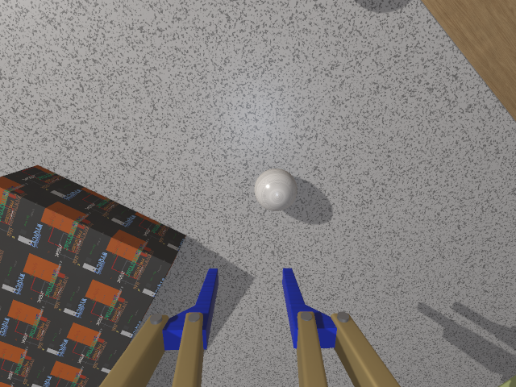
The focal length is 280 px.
How far is the ball from the fingertips, broken down into sideways, up-down and forward-back, in m? Right 0.024 metres, up 0.014 metres, forward 0.114 metres.
How far is the box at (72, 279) from the fingertips, broken down into sideways, up-down and forward-back, in m? Left 0.168 metres, down 0.068 metres, forward 0.098 metres.
How far from the tips of my gripper is the surface at (40, 266), in m? 0.224 metres.
Distance, please: fingertips to the surface at (102, 266). I need it in m. 0.177 metres.
Looking down the gripper's axis, how far ahead of the tips is the surface at (391, 220), in m? 0.156 metres.
Checking alignment with the surface at (391, 220): does the arm go left or right? Right.
